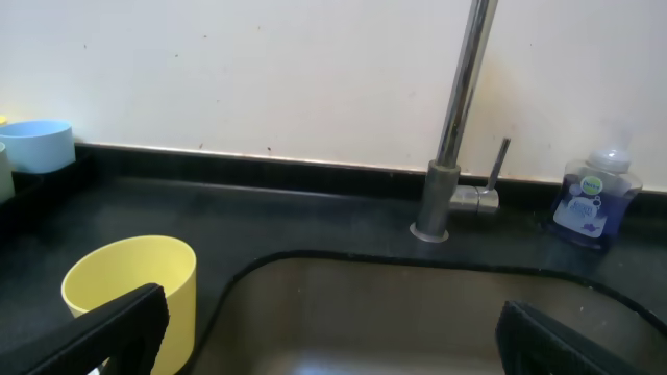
When painting this scene from back to front, would the faucet located at x=445, y=197 be painted before the yellow cup located at x=140, y=260?
yes
Would shifting the yellow cup located at x=140, y=260 a little to the right in the picture bring it closer to the soap bottle located at x=600, y=188 there?
yes
Does a push to the left in the image carry the yellow cup located at x=140, y=260 away from or toward the soap bottle located at x=600, y=188?
away from
Would it be wrong to say the gripper is to the right of the faucet located at x=445, y=197 in the wrist camera image?
yes
Suppose you tipped the photo onto its side so its top edge faced right. Which of the soap bottle located at x=600, y=188 or the yellow cup located at x=140, y=260 would sit nearer the right edge?
the soap bottle
